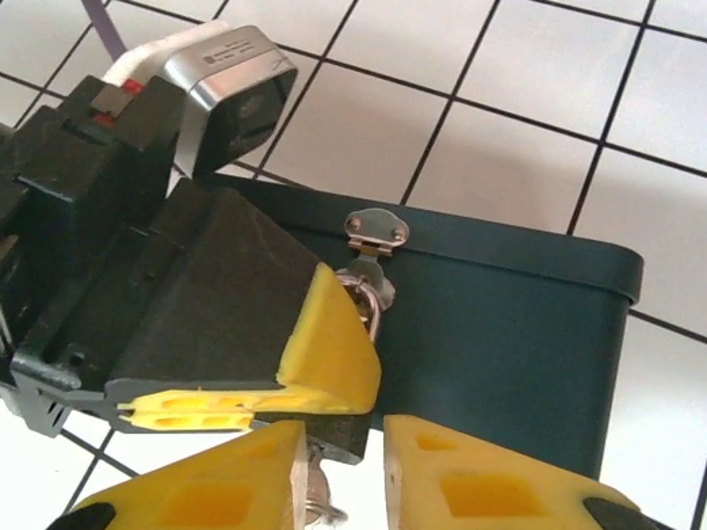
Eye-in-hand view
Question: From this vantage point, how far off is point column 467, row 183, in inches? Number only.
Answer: 13.5

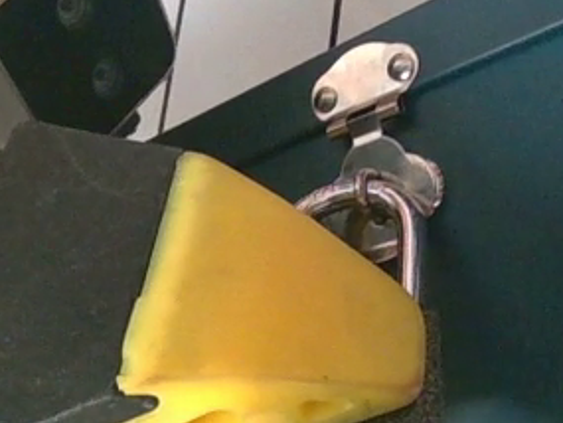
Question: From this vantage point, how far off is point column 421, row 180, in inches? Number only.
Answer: 5.0

